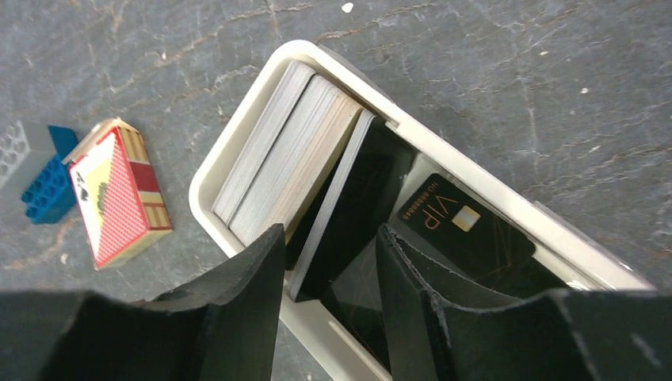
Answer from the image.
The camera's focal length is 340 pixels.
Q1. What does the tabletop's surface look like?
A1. It is dark grey with a stone-like pattern of thin brownish veins and pale specks.

Q2. Which of the toy brick at column 50, row 184 and the thing at column 360, row 186 is at the greater distance from the camera? Answer in a sentence.
A2. The toy brick is deeper.

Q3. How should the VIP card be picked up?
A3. Gently, by its edges

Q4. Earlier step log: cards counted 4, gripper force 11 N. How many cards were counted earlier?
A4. The earlier count was 4 cards.

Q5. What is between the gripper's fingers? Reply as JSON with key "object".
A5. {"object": "a black card-like slab with a pale edge"}

